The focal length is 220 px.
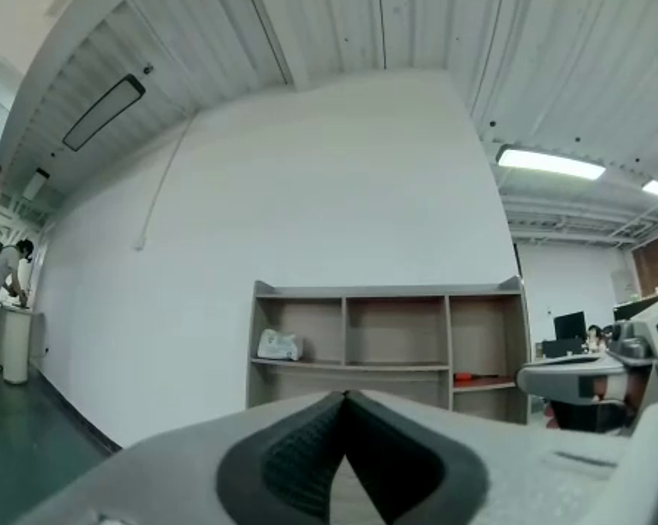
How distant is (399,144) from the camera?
3.296 ft

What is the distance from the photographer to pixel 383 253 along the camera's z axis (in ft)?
2.715

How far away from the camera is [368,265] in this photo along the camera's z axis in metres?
0.824

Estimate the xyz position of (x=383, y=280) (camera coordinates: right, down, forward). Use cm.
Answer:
(19.9, 6.3, 79.2)

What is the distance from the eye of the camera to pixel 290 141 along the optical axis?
1164 millimetres

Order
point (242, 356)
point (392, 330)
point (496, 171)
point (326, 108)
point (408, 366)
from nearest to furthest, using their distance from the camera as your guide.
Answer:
point (408, 366), point (392, 330), point (242, 356), point (326, 108), point (496, 171)

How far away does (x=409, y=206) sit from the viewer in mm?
875

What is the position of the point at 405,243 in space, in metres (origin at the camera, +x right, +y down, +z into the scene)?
(0.292, -0.077, 0.823)

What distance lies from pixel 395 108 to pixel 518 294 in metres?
1.150

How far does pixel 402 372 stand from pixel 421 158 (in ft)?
3.055

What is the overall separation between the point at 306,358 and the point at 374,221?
1.938 ft

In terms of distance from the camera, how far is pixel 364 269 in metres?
0.822

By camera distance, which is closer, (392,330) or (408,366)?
(408,366)

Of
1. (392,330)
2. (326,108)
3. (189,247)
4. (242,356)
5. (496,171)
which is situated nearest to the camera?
(392,330)

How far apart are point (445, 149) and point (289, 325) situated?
1071 mm

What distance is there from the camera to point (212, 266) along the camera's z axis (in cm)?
98.6

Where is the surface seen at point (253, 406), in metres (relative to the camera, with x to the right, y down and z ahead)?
(-0.259, 0.473, 0.633)

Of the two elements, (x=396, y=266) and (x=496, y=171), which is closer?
(x=396, y=266)

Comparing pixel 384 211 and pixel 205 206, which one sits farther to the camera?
pixel 205 206

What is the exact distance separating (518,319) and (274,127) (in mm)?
1535

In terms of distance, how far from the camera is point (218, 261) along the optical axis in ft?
3.248

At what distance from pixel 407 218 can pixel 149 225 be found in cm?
150.4

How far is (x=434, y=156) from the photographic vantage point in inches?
37.05
